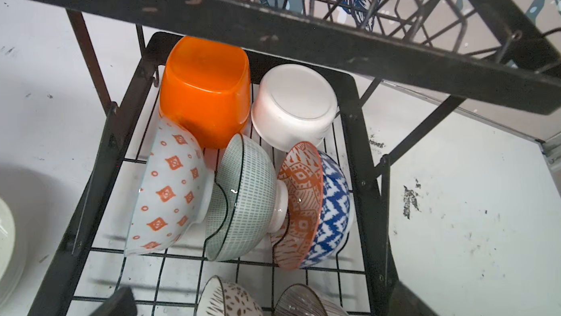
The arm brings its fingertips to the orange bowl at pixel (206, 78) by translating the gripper 5.4 cm to the left, 1.8 cm up and 21.6 cm forward.
